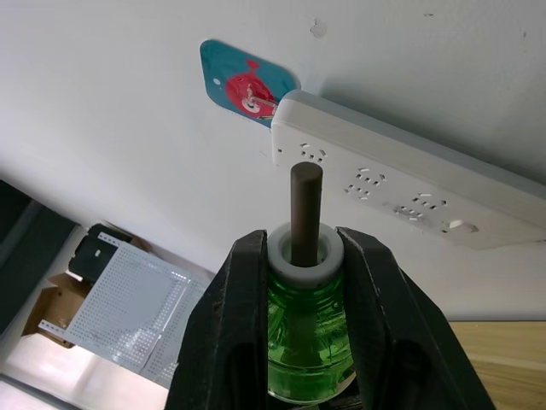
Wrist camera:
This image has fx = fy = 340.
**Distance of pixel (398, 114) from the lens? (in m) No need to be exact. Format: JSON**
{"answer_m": 0.19}

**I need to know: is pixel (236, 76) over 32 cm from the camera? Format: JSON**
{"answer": false}

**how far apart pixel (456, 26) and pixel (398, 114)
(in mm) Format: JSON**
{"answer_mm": 65}

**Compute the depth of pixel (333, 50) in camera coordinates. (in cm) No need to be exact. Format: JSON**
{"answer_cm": 17}

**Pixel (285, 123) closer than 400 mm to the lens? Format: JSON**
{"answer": true}

